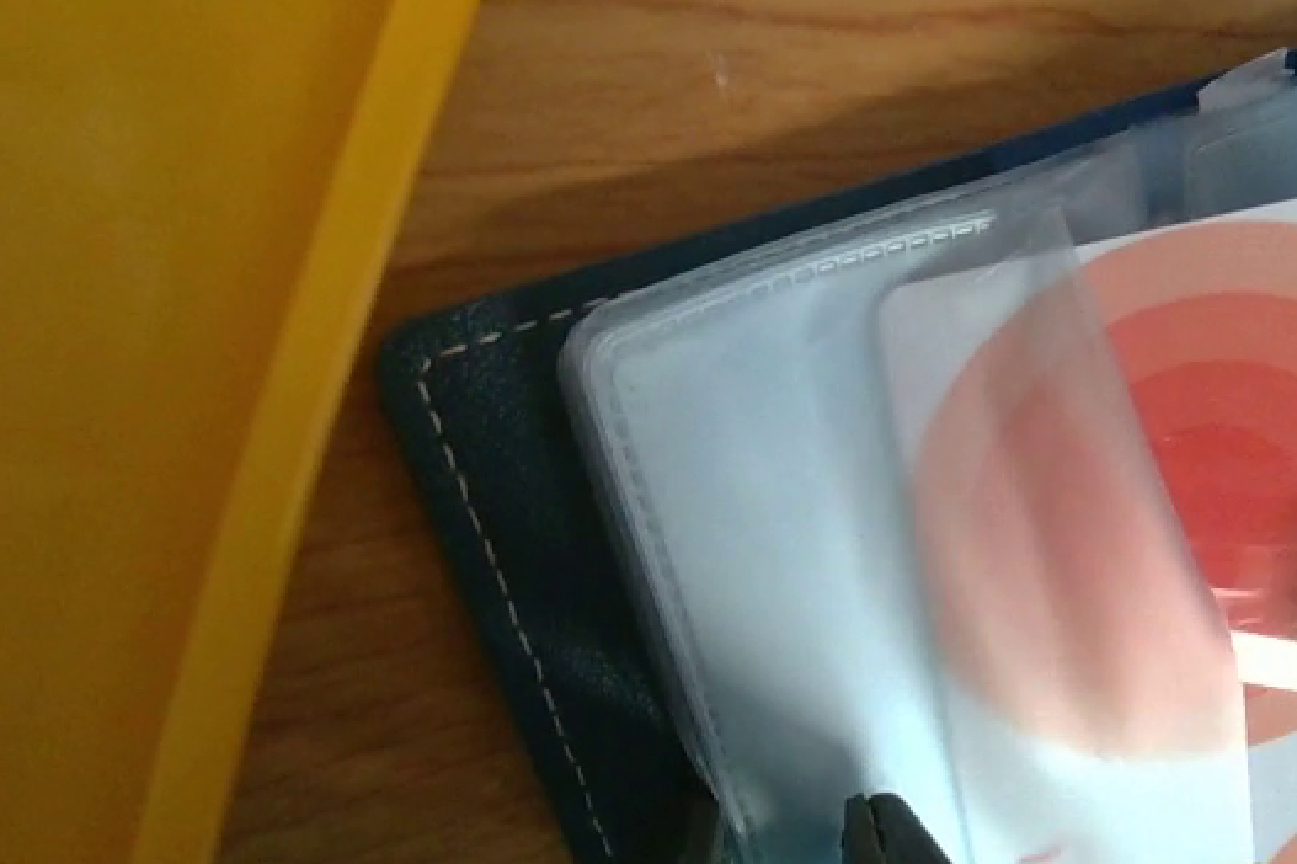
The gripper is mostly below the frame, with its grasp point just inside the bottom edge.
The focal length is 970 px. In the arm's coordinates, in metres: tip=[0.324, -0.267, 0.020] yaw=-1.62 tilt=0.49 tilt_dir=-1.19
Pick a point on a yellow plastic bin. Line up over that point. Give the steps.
Yellow plastic bin: at (215, 82)
Spot straight below the gripper: (780, 855)
Error right in the picture ≈ -0.040 m
Error up in the picture ≈ 0.070 m
Picture right, in the arm's axes = (cos(yaw), sin(yaw)) = (cos(-1.62), sin(-1.62)) = (-0.049, -0.999)
Picture up, in the arm's axes = (-sin(yaw), cos(yaw)) = (0.999, -0.049)
Move = error right · picture right + error up · picture up = -0.040 · (-0.049, -0.999) + 0.070 · (0.999, -0.049) = (0.072, 0.037) m
Goal = tip + move = (0.324, -0.267) + (0.072, 0.037) = (0.396, -0.230) m
Distance to move = √(0.072² + 0.037²) = 0.081 m
Lined up to begin with (within 0.02 m)? 0.081 ≥ 0.02, so no
